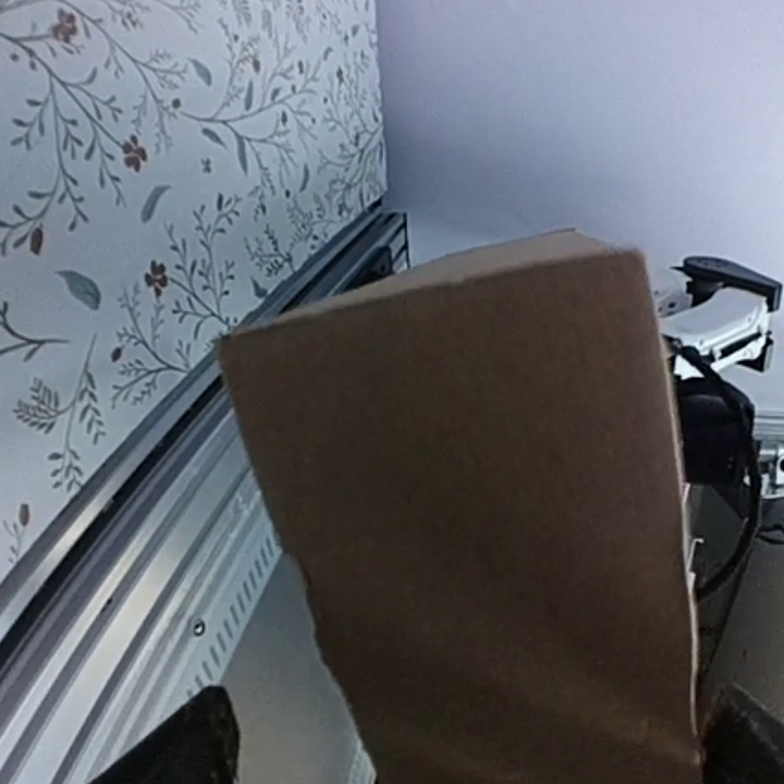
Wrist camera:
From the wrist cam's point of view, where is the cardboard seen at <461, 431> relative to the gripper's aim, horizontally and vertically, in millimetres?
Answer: 1 millimetre left; 56 millimetres up
